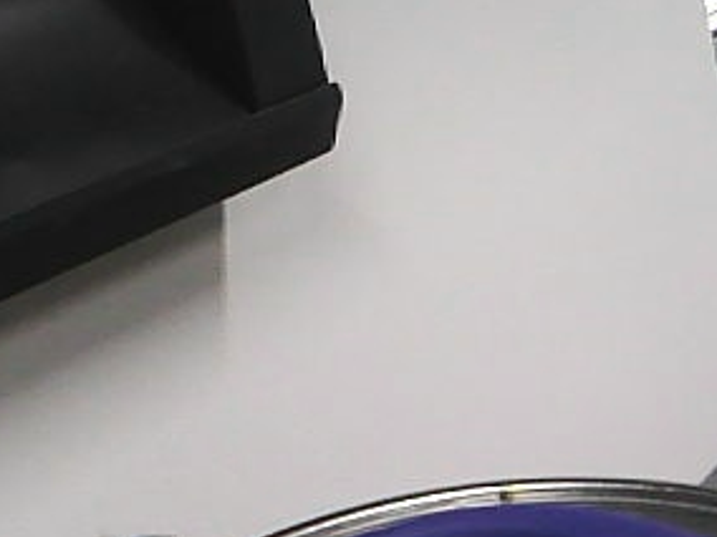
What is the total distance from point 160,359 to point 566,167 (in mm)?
257

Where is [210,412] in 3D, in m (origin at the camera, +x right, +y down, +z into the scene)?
(-0.055, 0.054, 0.478)

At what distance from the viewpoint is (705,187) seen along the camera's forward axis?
72.8cm

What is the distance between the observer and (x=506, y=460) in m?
0.602

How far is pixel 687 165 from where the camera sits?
28.07 inches

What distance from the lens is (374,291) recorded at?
536 mm

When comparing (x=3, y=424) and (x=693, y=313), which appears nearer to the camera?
(x=3, y=424)

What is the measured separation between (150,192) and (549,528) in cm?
28.1

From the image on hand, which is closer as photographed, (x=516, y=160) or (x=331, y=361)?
(x=331, y=361)

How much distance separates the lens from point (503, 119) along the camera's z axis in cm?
59.0

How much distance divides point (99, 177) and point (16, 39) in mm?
54

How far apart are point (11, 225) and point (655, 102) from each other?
43.1cm

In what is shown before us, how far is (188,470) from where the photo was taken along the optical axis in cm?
47.2

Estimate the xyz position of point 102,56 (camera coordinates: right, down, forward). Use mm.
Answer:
(-79, -66, 403)

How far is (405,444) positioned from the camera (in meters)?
0.552

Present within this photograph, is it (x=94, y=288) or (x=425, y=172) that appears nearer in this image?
(x=94, y=288)

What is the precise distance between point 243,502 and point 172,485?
0.115ft

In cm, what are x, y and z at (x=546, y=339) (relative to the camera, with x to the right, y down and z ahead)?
(9.5, 3.6, 62.2)

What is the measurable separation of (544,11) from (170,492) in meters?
0.298

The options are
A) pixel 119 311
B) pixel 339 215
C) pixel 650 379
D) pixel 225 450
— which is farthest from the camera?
pixel 650 379

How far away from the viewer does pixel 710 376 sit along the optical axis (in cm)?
74.0

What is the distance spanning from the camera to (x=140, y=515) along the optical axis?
458mm

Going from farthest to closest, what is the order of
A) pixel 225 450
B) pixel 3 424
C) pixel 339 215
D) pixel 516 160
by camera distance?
pixel 516 160
pixel 339 215
pixel 225 450
pixel 3 424
